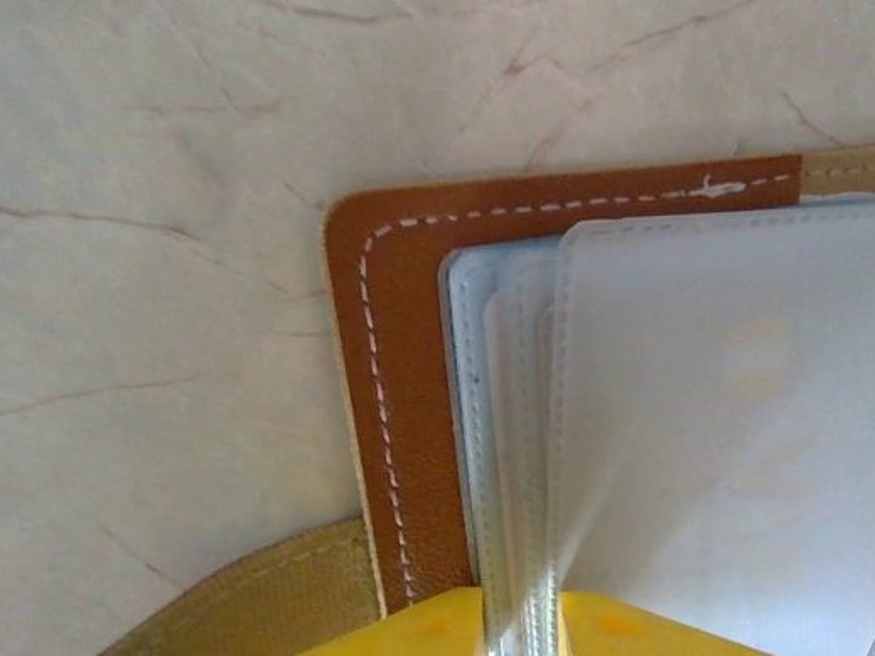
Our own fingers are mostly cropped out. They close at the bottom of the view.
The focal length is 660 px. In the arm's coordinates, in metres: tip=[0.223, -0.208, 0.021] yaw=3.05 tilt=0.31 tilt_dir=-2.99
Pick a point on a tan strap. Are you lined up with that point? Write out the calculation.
Tan strap: pixel (294, 596)
Where the gripper would land: (523, 625)
Offset right in the image ~ -0.029 m
Offset up in the image ~ 0.008 m
Image right, in the arm's axes = (cos(yaw), sin(yaw)) = (cos(3.05), sin(3.05)) = (-0.996, 0.091)
Image up, in the arm's axes = (-sin(yaw), cos(yaw)) = (-0.091, -0.996)
Move = offset right * image right + offset up * image up = -0.029 * (-0.996, 0.091) + 0.008 * (-0.091, -0.996) = (0.028, -0.011) m
New position = tip + move = (0.223, -0.208) + (0.028, -0.011) = (0.251, -0.219) m
Length of the move = sqrt(0.028**2 + (-0.011)**2) = 0.030 m
Lined up (within 0.02 m)? 0.030 >= 0.02, so no
